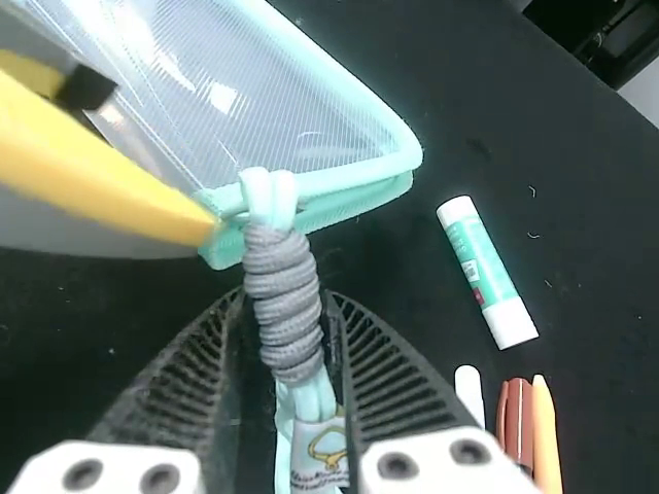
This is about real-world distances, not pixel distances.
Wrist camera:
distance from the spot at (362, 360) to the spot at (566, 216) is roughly 236 mm
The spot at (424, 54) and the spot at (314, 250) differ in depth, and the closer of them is the spot at (314, 250).
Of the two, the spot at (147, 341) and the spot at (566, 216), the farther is the spot at (566, 216).
